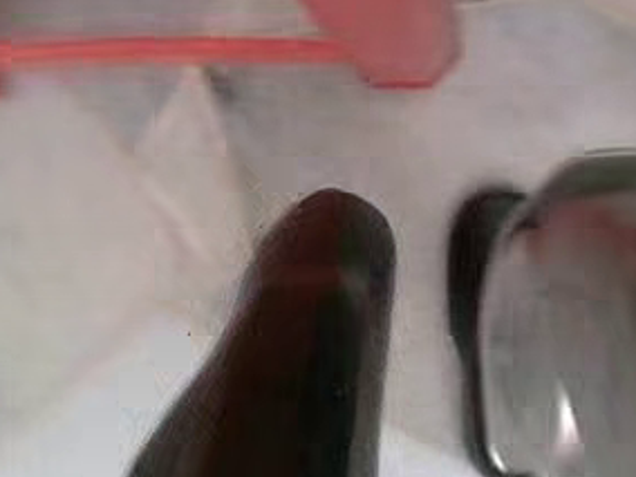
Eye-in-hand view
1. From where this photo was taken, how far away is point column 19, row 415?
A) 26.1 centimetres B) 103.3 centimetres C) 65.2 centimetres D) 41.2 centimetres
C
2. From where this photo was taken, how far away is point column 45, row 325?
A) 112.2 centimetres B) 64.3 centimetres C) 195.7 centimetres D) 341.3 centimetres
B
3. From where this photo was taken, how far away is point column 511, row 137?
A) 60.3 centimetres B) 34.9 centimetres C) 104.1 centimetres
A
4. From where this photo was taken, how far away is point column 90, row 135?
A) 124.7 centimetres B) 62.3 centimetres
B
